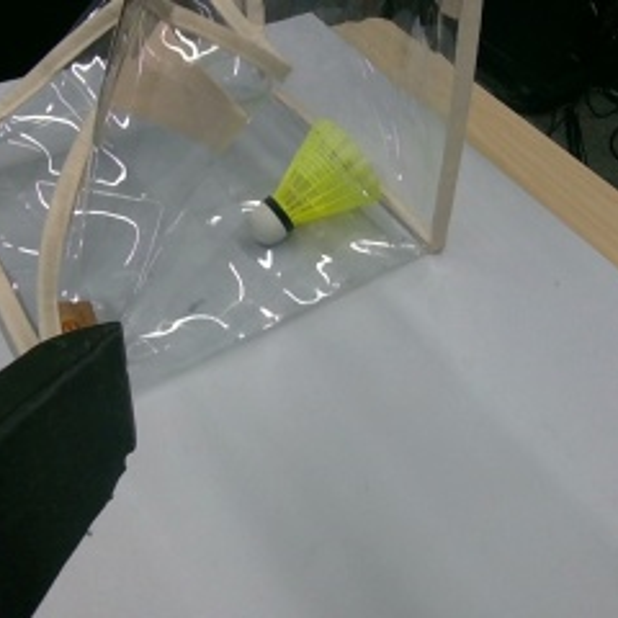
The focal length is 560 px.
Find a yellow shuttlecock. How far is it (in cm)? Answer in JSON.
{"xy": [320, 181], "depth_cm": 36.6}
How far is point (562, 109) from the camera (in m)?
1.589
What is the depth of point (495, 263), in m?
0.373
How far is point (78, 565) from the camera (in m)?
0.239
